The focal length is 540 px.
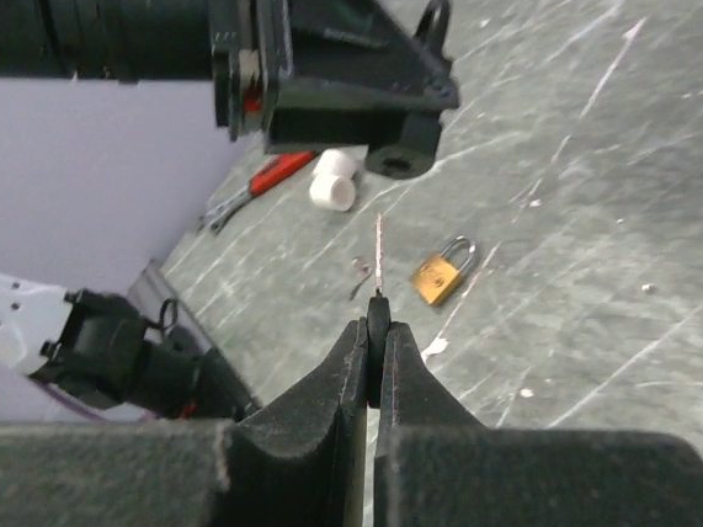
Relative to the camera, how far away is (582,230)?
1.129ft

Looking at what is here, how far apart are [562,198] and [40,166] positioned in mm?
625

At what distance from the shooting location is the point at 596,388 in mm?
288

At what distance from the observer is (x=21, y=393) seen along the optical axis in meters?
0.75

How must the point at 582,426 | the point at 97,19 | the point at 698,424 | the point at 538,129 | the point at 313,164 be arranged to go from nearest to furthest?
1. the point at 97,19
2. the point at 698,424
3. the point at 582,426
4. the point at 538,129
5. the point at 313,164

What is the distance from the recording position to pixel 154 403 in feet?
1.72

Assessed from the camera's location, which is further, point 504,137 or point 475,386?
point 504,137

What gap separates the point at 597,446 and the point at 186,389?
0.55 metres

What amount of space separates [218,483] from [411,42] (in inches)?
8.70

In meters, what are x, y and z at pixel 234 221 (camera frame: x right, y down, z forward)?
(-0.147, -0.054, 0.699)

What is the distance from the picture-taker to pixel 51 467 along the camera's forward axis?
0.03 m

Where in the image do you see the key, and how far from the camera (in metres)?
(376,315), 0.142 metres

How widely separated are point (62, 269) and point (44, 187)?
11.0 cm

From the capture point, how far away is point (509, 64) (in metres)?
0.48

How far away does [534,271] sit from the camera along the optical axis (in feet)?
1.16

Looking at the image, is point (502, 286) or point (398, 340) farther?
point (502, 286)

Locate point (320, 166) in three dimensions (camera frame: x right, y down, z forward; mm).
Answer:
(-30, -97, 542)

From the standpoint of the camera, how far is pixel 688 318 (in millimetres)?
272
